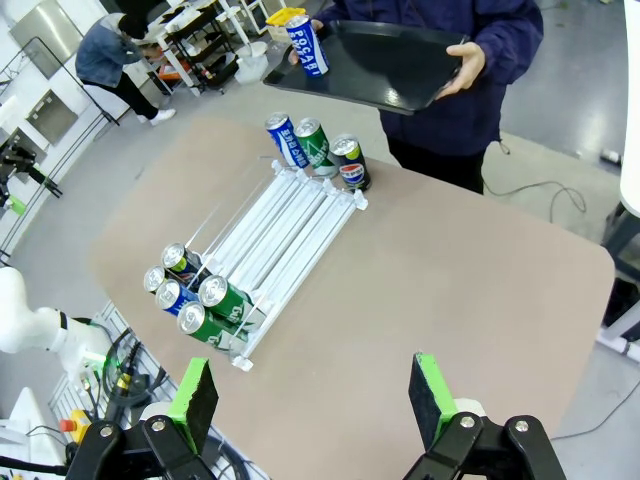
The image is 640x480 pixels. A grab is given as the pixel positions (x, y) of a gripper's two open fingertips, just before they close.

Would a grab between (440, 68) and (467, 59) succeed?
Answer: No

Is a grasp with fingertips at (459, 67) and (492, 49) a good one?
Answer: No

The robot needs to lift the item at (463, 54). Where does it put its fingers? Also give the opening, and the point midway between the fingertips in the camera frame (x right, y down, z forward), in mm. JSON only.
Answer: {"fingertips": [[446, 58], [488, 59]], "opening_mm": 66, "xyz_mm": [222, -285, 465]}

